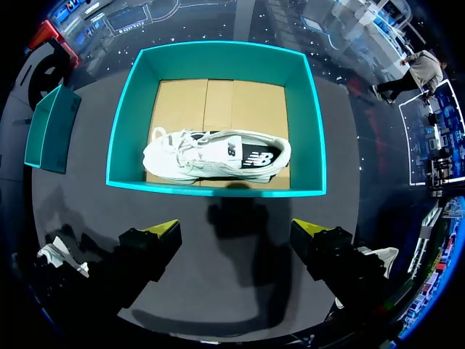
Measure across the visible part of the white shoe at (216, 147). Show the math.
Actual size ≈ 7.5 cm
Edges: (216, 176), (217, 131)
Size in the image = sqrt((217 - 216)^2 + (176 - 131)^2) = 45 px
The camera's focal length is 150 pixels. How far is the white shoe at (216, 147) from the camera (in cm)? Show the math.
Depth = focal length * actual size / size in the image = 150 * 7.5 / 45 = 25.0 cm
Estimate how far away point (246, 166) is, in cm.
30.3
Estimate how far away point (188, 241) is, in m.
0.326
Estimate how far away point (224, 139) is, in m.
0.250
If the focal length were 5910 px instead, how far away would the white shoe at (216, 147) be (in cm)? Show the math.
Depth = focal length * actual size / size in the image = 5910 * 7.5 / 45 = 985.0 cm
